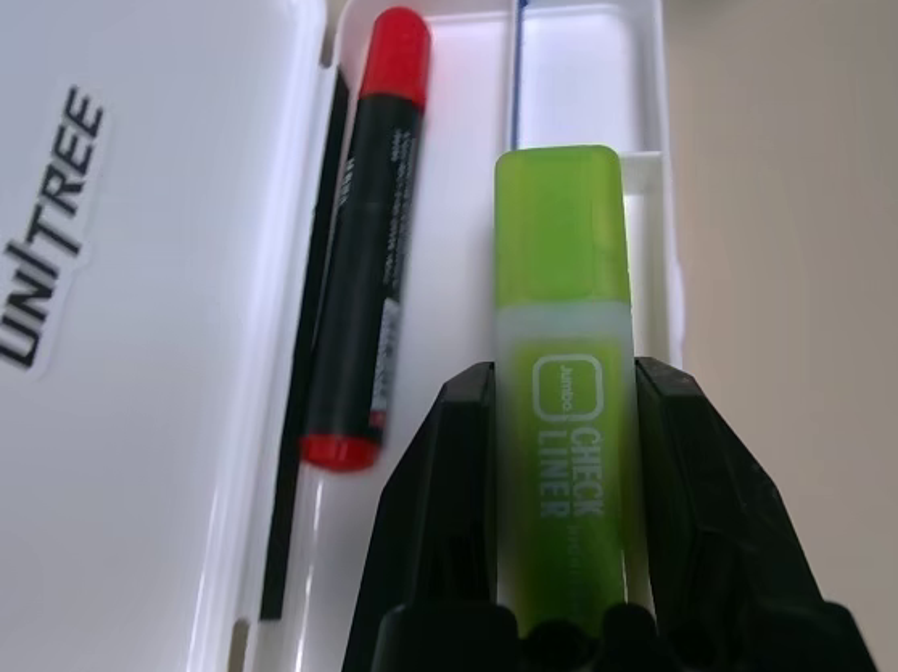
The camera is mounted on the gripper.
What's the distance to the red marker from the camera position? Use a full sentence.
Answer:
The z-distance from the camera to the red marker is 5.8 inches.
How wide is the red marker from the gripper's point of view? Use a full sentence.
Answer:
The true width of the red marker is 0.7 inches.
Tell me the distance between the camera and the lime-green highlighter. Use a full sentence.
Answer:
The lime-green highlighter has a depth from the camera of 4.3 inches.
